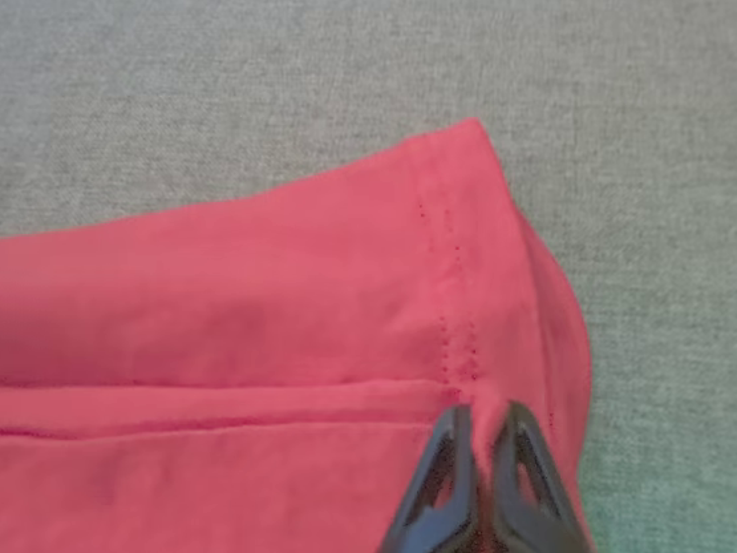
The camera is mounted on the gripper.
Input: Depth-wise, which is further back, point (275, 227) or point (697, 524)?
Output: point (275, 227)
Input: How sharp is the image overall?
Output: Somewhat soft and blurry
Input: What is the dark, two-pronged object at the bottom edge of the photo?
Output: It is the pair of gripper fingers belonging to the robot or hand-held gripper.
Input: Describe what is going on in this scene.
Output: A pinkish-red piece of fabric with a stitched edge lies on a grey, woven-looking surface. Dark gripper fingers reach in from the bottom and appear to pinch the fabric near its stitched edge.
